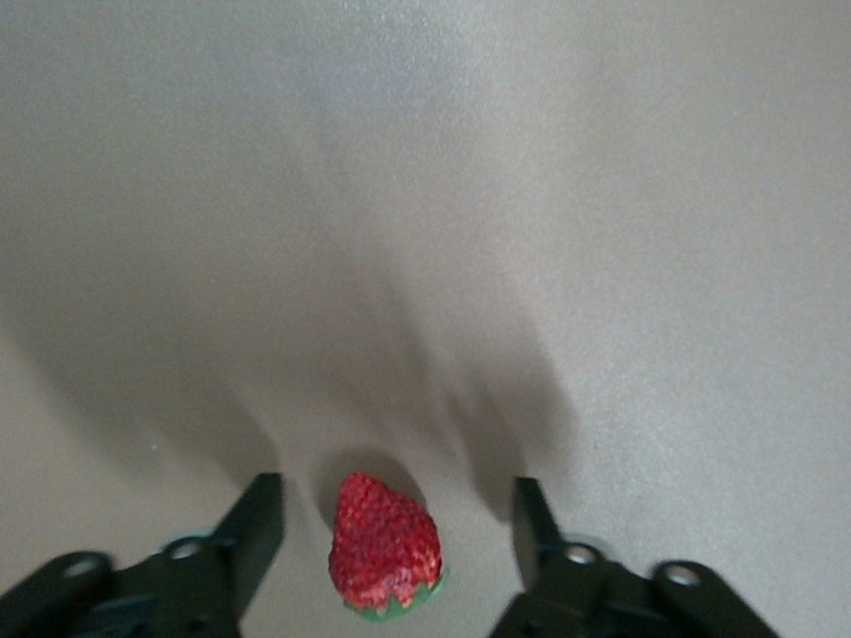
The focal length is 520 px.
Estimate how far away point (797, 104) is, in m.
0.134
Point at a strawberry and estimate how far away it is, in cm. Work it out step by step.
Pixel: (383, 545)
Endpoints: (332, 541), (441, 556)
Apparent size = √((441 - 332)² + (556 - 541)²) = 110 px
Physical size ≈ 3.0 cm
Depth = focal length · physical size / apparent size = 520 · 3.0 / 110 = 14.2 cm
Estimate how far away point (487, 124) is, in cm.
13.8
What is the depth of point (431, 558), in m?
0.138
